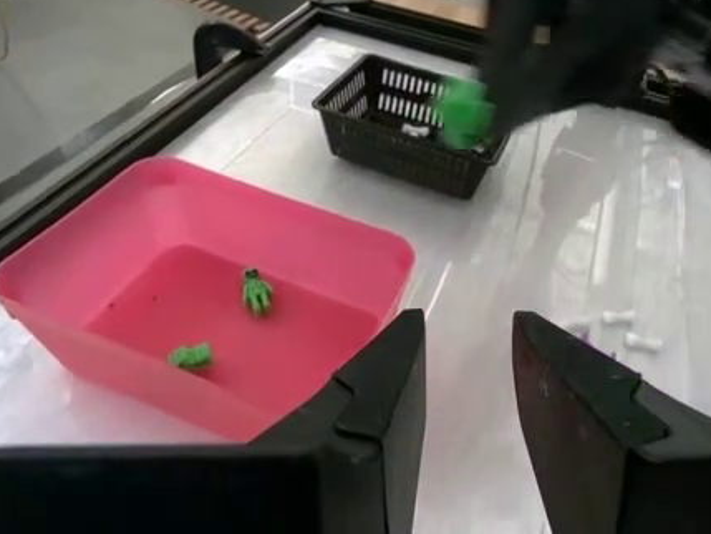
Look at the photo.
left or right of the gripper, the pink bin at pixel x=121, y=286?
Hmm, left.
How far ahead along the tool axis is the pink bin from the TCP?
0.209 m from the fingertips.
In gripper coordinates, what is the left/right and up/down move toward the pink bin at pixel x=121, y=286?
Shift 0.200 m to the left and 0.086 m down.
